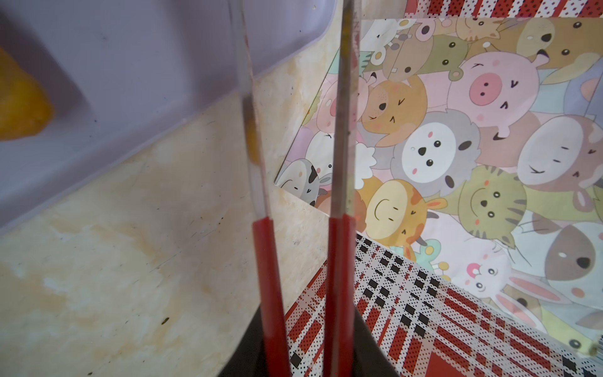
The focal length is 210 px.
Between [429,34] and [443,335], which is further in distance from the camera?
[443,335]

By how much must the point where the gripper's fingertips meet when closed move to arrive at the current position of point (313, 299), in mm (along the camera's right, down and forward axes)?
(22, 237, 469)

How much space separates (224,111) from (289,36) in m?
0.09

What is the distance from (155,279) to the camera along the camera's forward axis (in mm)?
175

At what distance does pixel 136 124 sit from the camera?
122 millimetres

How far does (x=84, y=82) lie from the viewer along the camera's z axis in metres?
0.10

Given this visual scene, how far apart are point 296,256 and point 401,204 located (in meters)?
0.26

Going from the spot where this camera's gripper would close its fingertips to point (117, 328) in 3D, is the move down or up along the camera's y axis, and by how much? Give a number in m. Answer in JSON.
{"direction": "down", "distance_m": 0.055}

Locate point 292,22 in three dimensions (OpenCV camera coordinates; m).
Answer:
(-0.012, -0.130, 0.182)

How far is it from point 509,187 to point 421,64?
124mm

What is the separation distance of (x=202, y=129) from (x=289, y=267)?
29.9 cm

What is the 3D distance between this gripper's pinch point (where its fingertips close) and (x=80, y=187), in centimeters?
12.8

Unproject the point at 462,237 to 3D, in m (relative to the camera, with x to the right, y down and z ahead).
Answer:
(0.123, 0.039, 0.166)

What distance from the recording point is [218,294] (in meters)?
0.25

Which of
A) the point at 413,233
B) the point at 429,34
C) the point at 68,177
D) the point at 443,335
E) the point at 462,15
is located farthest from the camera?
the point at 443,335

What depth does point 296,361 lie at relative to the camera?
0.47m

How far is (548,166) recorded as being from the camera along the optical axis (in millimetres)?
149

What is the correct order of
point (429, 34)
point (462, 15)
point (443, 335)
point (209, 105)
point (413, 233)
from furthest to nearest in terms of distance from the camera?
1. point (443, 335)
2. point (462, 15)
3. point (429, 34)
4. point (413, 233)
5. point (209, 105)

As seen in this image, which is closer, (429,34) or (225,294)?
(429,34)

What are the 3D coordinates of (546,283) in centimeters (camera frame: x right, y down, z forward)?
(16.3, 6.3, 14.2)

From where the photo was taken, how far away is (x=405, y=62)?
0.682 ft

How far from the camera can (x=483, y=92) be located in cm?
17.3

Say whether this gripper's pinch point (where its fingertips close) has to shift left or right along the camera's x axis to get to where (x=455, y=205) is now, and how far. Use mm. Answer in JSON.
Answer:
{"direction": "right", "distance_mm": 122}

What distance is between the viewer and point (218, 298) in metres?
0.25

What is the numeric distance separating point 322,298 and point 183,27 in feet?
1.93

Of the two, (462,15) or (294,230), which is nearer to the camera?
(294,230)

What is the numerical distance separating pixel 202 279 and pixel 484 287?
0.819ft
